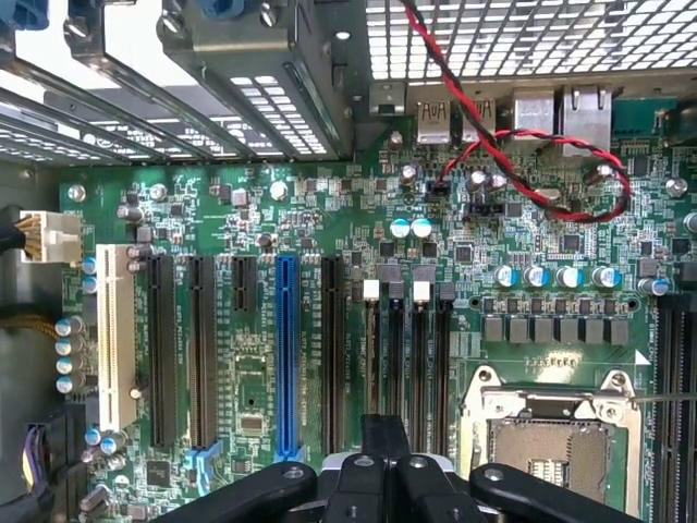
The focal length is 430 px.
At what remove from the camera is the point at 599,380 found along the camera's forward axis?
0.187m

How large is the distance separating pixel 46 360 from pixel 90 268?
0.052 m

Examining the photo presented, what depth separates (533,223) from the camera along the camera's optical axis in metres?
0.187

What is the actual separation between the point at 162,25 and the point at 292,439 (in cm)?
16.7

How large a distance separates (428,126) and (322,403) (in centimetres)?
12.7

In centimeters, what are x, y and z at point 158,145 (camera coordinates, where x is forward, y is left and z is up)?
(17.5, 7.8, 5.0)

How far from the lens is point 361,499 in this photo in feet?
0.266

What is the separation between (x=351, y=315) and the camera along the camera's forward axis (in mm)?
197

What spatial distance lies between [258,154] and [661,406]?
20.4cm

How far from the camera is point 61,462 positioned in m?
0.196

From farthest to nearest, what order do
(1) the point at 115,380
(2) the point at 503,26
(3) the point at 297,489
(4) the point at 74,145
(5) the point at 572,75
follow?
(1) the point at 115,380 → (4) the point at 74,145 → (5) the point at 572,75 → (2) the point at 503,26 → (3) the point at 297,489

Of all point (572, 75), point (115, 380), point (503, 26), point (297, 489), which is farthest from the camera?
point (115, 380)

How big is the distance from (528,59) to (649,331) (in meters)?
0.128

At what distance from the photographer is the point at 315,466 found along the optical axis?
0.662 ft

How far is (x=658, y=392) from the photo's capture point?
182 millimetres

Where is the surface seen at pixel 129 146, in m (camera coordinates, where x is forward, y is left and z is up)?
(0.173, 0.089, 0.049)

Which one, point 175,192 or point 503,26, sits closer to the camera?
point 503,26

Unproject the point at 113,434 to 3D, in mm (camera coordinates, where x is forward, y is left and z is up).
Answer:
(207, 114, -82)

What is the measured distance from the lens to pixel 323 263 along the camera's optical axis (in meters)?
0.188

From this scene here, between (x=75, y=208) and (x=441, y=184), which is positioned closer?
(x=441, y=184)

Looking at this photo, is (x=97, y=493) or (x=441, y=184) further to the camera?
(x=97, y=493)

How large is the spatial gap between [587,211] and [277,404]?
0.529 ft

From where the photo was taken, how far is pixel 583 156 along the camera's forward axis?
156 mm
